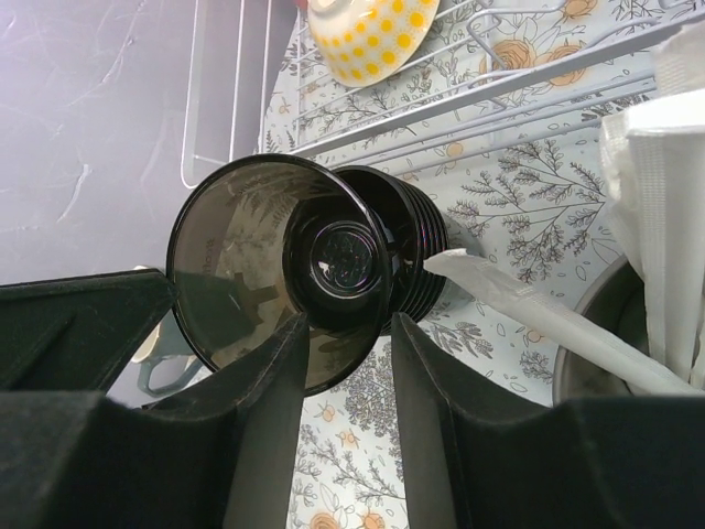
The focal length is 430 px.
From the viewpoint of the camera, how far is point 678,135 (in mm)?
66

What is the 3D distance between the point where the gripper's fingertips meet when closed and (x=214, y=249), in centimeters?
7.1

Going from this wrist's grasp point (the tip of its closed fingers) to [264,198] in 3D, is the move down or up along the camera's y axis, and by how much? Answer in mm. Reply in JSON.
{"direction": "up", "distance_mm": 49}

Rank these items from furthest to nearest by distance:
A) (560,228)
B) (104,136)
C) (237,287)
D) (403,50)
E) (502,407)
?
(104,136), (403,50), (560,228), (237,287), (502,407)

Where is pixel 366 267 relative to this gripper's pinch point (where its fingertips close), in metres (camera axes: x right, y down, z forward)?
(0.008, -0.020, 0.072)

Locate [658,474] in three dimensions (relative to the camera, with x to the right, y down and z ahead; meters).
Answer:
(0.022, 0.015, 0.031)

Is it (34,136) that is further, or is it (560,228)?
(34,136)

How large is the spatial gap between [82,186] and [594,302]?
1.421ft

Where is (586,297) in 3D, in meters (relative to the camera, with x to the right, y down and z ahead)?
(0.069, 0.008, 0.126)

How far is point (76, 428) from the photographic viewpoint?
0.033m

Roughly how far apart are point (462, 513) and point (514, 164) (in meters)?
0.274

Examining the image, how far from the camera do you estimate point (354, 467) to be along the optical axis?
362mm

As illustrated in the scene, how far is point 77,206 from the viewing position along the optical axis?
1.325 feet

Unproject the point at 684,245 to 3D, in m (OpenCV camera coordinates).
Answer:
(0.072, -0.005, 0.093)

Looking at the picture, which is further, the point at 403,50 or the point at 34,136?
the point at 34,136

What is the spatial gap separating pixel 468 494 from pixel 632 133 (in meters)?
0.060

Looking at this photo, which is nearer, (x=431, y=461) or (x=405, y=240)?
(x=431, y=461)

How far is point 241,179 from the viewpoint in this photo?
0.164 m

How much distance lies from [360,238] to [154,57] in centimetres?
31.8

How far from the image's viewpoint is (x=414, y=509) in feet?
0.312

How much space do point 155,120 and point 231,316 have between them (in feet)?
1.058

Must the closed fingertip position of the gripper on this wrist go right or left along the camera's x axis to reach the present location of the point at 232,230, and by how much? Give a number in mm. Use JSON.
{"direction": "left", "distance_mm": 50}

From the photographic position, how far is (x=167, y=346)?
36.6 centimetres

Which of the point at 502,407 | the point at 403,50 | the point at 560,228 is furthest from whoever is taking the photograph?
the point at 403,50

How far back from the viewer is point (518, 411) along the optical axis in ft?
0.231

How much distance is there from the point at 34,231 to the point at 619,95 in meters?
0.474

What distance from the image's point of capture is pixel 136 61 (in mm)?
392
